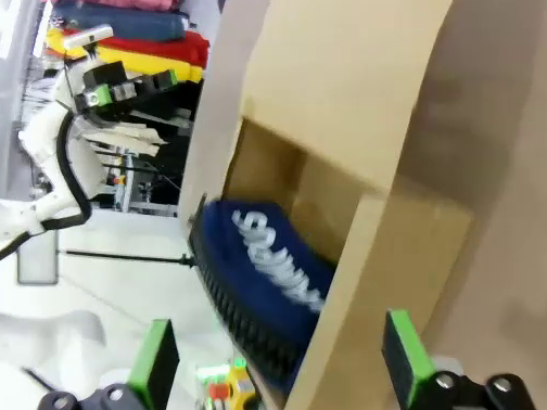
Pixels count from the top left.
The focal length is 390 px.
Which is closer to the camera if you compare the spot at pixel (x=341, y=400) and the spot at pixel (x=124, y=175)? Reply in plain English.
The spot at pixel (x=341, y=400) sits closer.
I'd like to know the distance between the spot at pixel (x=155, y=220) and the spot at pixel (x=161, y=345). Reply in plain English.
Approximately 201.7 cm.
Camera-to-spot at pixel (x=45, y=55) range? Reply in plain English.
About 150.3 cm from the camera.
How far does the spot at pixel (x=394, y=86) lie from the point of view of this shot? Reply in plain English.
It's about 20.2 cm away.
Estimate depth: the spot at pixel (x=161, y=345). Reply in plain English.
Around 12.5 cm.
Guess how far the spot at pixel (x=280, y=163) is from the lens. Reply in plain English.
Estimated at 43.4 cm.
